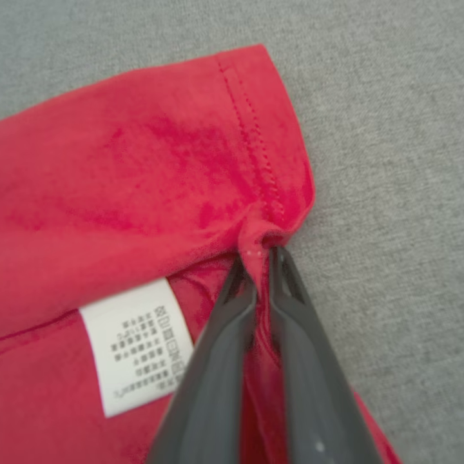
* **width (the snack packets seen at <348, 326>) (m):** Not in this picture
